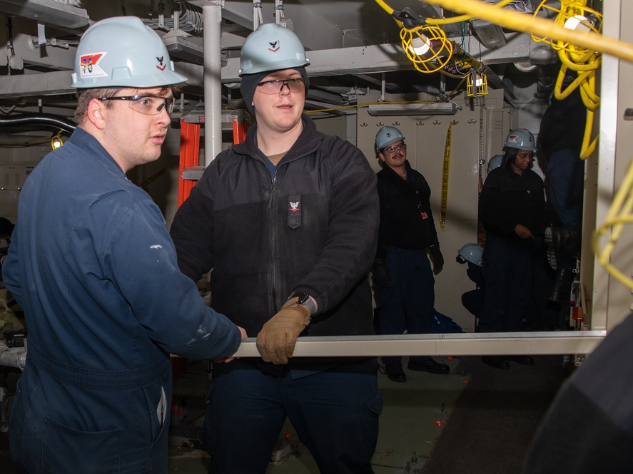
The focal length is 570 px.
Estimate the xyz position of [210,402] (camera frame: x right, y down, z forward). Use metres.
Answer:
(-0.38, 0.59, 2.01)

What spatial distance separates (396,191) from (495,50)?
1834 mm

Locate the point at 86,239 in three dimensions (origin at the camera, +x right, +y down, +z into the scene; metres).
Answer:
(-0.53, 0.01, 1.30)

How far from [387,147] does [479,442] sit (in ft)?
8.19

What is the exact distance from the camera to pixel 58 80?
161 inches

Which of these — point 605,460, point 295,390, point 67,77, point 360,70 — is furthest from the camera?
point 67,77

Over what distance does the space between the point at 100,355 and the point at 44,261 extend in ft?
0.86

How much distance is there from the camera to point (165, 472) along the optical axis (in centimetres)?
160

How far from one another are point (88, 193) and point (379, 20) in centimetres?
339

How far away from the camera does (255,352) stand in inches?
65.5

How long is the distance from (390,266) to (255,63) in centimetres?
294

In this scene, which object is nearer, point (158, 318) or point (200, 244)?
point (158, 318)

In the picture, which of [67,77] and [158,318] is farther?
[67,77]

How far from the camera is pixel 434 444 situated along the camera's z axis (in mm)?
3475

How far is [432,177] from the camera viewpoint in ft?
18.6

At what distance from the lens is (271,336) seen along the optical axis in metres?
1.57

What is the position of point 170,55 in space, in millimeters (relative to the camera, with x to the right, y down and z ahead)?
(-887, -1105, 3453)

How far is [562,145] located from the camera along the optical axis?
14.4 ft

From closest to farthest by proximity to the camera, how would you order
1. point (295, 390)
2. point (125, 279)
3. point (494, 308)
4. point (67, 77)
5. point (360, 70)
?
point (125, 279)
point (295, 390)
point (360, 70)
point (67, 77)
point (494, 308)

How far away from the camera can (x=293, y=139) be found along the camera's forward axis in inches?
79.7

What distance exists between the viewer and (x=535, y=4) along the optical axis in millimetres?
2624

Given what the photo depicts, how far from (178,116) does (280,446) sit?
3895mm

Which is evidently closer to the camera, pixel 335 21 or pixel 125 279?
pixel 125 279
